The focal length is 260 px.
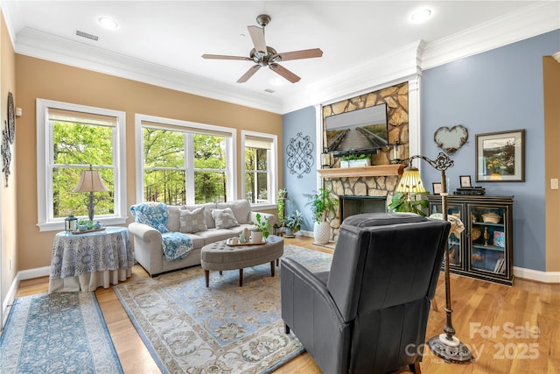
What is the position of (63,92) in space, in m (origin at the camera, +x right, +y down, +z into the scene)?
(-2.99, -1.30, 3.56)

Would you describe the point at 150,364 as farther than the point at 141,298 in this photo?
No

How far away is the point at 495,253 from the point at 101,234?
4735mm

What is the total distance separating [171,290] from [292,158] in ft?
13.3

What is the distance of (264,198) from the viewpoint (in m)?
6.21

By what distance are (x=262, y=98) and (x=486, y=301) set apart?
5.18 meters

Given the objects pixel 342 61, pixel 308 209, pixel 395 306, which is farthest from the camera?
pixel 308 209

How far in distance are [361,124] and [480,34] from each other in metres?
1.95

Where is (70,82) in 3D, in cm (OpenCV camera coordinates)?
(-293, -146, 361)

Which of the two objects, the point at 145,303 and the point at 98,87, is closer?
the point at 145,303

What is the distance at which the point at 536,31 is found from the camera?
10.1 feet

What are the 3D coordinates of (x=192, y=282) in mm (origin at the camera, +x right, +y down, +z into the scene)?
(-1072, 1174, 3180)

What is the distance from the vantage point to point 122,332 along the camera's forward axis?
7.04ft

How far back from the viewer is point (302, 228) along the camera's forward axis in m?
5.99

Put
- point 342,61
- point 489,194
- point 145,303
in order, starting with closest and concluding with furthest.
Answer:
point 145,303
point 489,194
point 342,61

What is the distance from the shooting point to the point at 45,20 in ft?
10.1

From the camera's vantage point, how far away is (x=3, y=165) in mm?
2514

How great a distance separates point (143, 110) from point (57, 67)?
44.6 inches

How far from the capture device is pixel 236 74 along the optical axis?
4.68 meters

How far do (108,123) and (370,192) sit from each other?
4462 mm

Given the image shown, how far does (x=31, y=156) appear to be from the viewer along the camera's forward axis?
3352mm

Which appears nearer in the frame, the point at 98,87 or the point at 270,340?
the point at 270,340

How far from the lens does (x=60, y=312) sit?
2.46 m
